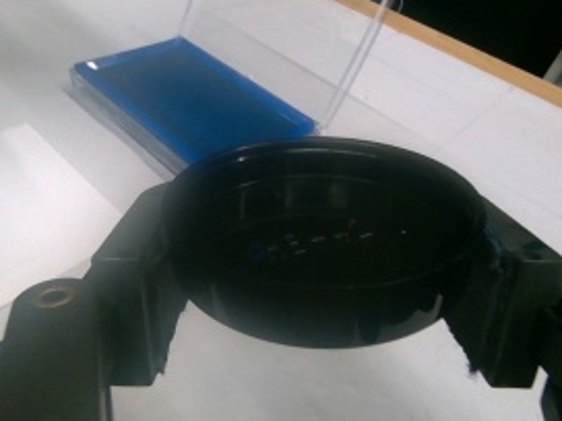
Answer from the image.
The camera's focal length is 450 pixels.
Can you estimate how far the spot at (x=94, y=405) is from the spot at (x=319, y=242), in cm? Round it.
About 7 centimeters, straight-line.
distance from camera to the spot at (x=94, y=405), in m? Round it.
Approximately 0.05 meters.
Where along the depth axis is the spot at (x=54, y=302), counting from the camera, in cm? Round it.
It's 7 centimeters away.
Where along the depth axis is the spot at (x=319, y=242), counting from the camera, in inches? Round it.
Somewhere near 4 inches.
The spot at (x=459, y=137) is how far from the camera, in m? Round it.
Depth: 0.32 meters.
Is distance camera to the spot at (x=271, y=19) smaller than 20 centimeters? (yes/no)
no
